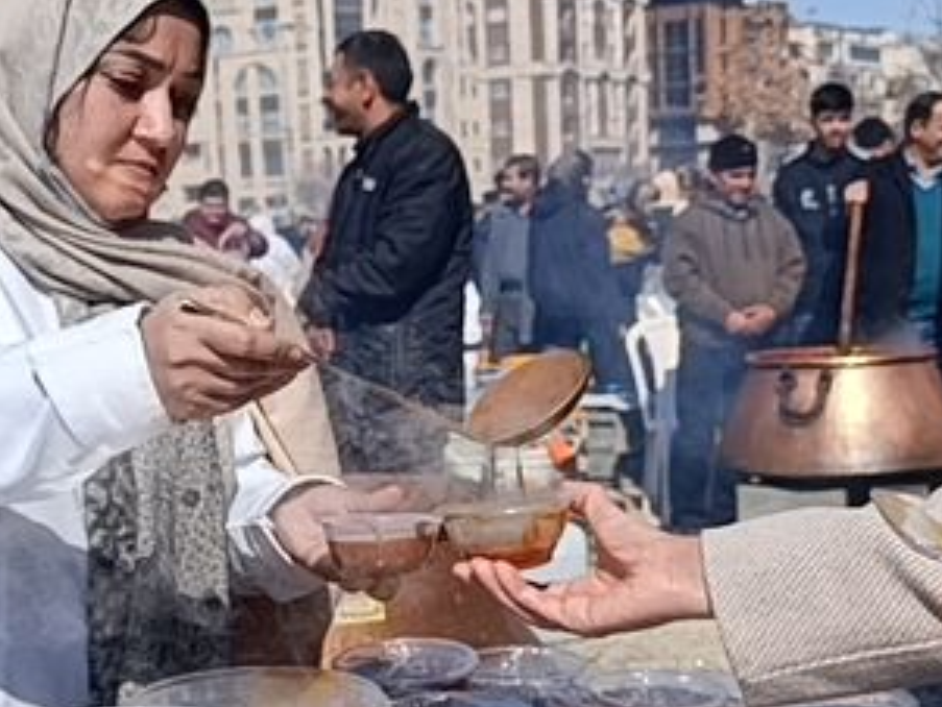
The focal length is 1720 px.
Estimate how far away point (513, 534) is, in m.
1.772
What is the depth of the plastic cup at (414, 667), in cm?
203.7
